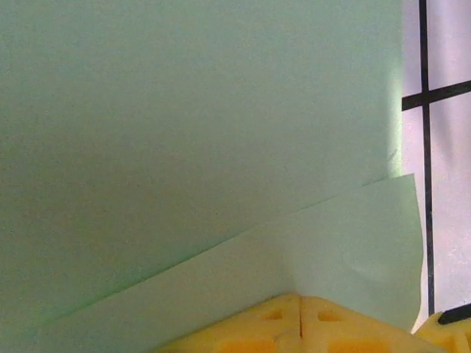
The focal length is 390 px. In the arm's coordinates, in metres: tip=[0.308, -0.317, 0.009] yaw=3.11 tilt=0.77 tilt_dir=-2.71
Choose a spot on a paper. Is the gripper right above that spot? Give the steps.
Paper: at (348, 250)
Spot straight below the gripper: (291, 313)
Error right in the image ≈ 0.019 m
Error up in the image ≈ 0.013 m
Image right, in the arm's axes = (cos(yaw), sin(yaw)) = (cos(3.11), sin(3.11)) = (-1.000, 0.032)
Image up, in the arm's axes = (-sin(yaw), cos(yaw)) = (-0.032, -1.000)
Move = error right × image right + error up × image up = 0.019 × (-1.000, 0.032) + 0.013 × (-0.032, -1.000) = (-0.019, -0.012) m
New position = tip + move = (0.308, -0.317) + (-0.019, -0.012) = (0.289, -0.329) m
Length of the move = √((-0.019)² + (-0.012)²) = 0.022 m
Lined up (within 0.02 m)? 0.022 ≥ 0.02, so no
